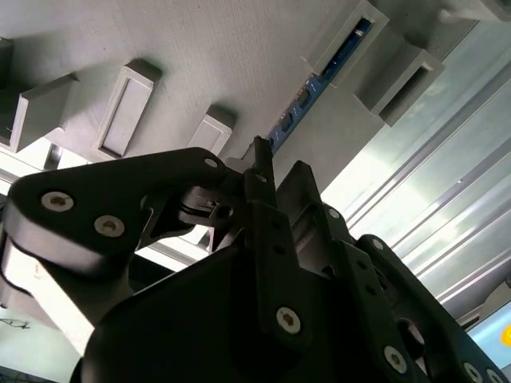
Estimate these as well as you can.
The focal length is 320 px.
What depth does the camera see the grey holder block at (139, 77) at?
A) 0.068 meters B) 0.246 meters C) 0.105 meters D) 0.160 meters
D)

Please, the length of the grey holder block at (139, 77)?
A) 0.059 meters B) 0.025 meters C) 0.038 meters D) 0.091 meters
A)

